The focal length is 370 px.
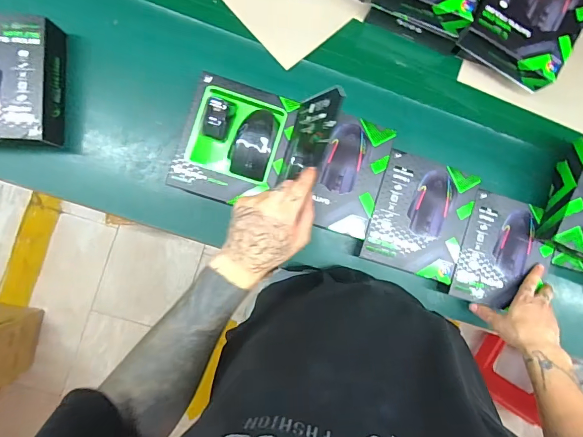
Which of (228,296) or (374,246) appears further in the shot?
(374,246)

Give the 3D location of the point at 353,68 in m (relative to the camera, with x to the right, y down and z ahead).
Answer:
(0.122, -0.285, 0.699)

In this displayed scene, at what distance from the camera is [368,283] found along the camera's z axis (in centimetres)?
51.1

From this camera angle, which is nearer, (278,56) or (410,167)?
(410,167)

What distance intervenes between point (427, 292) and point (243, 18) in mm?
595

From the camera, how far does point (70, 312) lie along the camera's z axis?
1373 mm

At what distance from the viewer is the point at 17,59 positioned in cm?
58.7

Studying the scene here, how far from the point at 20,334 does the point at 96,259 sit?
11.40 inches

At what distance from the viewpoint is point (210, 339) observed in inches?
16.24

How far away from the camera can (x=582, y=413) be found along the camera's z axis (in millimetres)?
404

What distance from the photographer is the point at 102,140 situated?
0.638m

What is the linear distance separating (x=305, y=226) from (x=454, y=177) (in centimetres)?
29.0

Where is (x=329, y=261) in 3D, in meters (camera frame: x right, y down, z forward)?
(0.070, 0.076, 0.651)

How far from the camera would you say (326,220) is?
58.3 cm

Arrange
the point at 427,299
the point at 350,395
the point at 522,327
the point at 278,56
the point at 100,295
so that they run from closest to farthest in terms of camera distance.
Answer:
1. the point at 350,395
2. the point at 522,327
3. the point at 427,299
4. the point at 278,56
5. the point at 100,295

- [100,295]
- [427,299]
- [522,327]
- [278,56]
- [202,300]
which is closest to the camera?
[202,300]

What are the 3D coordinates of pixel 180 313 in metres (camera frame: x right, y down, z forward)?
(-0.109, 0.097, 0.401)

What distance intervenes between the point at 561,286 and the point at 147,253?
1231 mm

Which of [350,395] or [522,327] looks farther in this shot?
[522,327]

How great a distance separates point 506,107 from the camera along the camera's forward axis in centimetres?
63.4

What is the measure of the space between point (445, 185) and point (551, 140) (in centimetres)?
22.5

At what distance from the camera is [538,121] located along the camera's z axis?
1.997 feet

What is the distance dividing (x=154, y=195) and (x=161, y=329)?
0.306 meters
